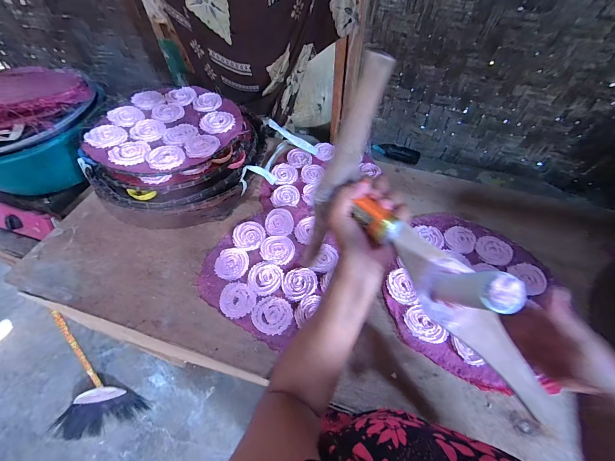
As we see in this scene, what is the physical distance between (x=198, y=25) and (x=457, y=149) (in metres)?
0.832

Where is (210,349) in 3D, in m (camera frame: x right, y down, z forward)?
(-0.186, 0.228, 0.527)

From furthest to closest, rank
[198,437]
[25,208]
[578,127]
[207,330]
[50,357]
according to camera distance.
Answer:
[50,357] → [198,437] → [25,208] → [578,127] → [207,330]

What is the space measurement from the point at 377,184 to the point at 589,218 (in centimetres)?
71.0

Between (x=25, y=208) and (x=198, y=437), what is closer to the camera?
(x=25, y=208)

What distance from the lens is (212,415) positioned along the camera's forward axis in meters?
1.242

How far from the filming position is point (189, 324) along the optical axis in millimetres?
557

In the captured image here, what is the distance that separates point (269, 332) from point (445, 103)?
79.1 centimetres

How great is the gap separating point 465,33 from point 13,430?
2233mm

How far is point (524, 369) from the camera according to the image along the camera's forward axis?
28.8cm

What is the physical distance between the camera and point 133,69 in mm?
1068

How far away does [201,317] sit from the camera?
56.5cm

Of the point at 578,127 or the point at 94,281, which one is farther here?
the point at 578,127

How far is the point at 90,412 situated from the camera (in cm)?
124.7

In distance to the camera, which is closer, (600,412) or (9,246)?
(600,412)

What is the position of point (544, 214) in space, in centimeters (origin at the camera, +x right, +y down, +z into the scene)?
(61.5, -4.1, 71.5)

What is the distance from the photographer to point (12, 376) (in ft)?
4.449

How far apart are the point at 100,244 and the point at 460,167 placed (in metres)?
1.073

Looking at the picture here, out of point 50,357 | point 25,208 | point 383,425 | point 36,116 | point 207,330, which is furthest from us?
point 50,357

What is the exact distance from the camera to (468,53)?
2.277ft

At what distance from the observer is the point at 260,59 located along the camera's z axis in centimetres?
72.8

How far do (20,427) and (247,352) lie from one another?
4.906 ft

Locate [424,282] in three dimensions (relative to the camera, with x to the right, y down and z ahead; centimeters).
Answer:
(13.1, 5.8, 30.7)
